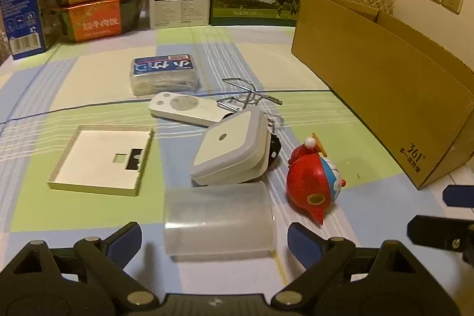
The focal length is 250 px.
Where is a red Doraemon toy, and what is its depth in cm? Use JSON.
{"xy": [312, 180], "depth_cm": 17.2}
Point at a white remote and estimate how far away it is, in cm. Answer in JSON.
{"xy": [183, 108], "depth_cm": 26.8}
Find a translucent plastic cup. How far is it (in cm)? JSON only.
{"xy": [219, 220], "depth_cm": 16.0}
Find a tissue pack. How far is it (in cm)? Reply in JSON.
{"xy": [165, 74], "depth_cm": 28.8}
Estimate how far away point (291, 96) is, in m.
0.323
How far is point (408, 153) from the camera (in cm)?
22.7
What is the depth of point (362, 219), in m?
0.195
